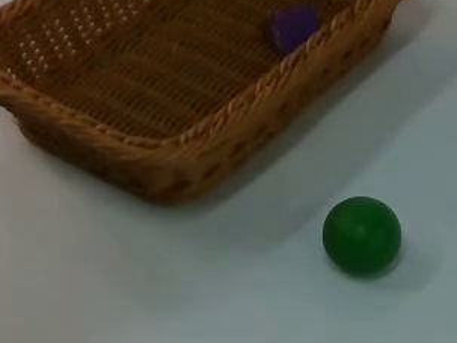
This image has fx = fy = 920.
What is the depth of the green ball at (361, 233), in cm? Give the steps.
Real span ≈ 4.4 cm
Edges: (361, 197), (361, 275)
Apparent span = 275 − 197 = 78 px
Distance = focal length × real span ÷ apparent span = 920 × 4.4 ÷ 78 = 51.9 cm
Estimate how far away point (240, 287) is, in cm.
52.3
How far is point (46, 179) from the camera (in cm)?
58.3
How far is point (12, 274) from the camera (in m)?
0.531
